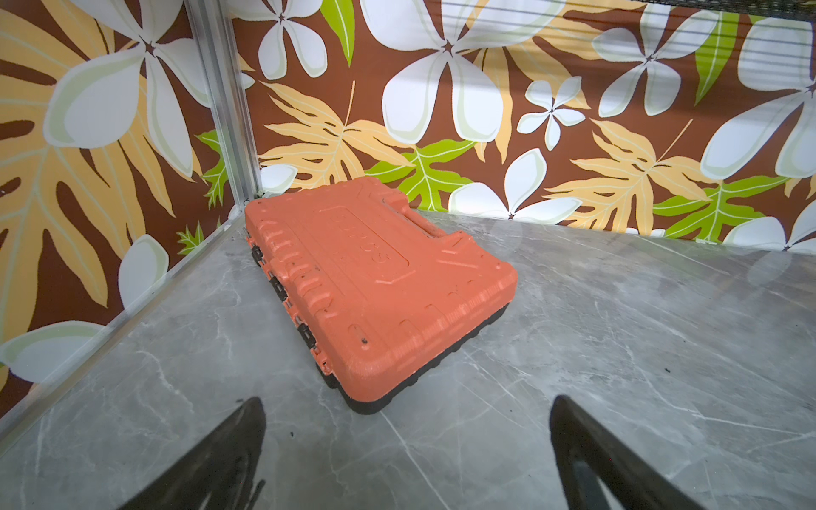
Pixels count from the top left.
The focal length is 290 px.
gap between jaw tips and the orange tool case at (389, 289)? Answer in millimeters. Approx. 152 millimeters.
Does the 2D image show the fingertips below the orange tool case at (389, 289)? Yes.
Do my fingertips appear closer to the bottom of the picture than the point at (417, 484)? No.
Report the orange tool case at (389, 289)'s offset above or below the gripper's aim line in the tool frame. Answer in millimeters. Down 48 millimeters.
